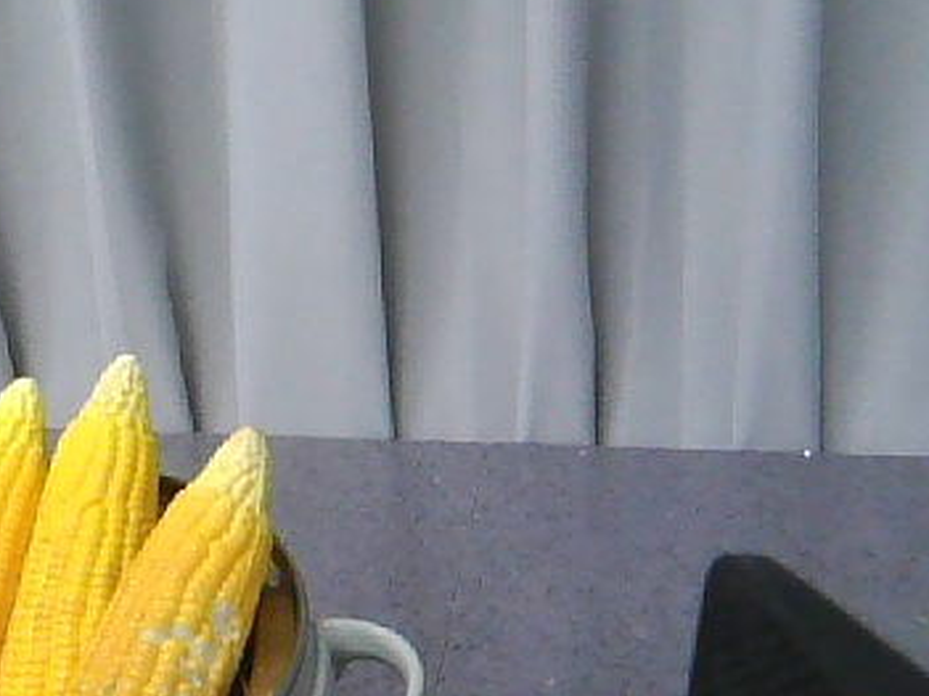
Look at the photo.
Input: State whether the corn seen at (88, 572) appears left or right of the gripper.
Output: I'm going with left.
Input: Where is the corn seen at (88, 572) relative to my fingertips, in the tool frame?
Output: It's 8.2 cm left, 17.1 cm down and 28.8 cm forward in the gripper's frame.
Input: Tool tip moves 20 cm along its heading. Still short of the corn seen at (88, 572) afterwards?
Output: Yes.
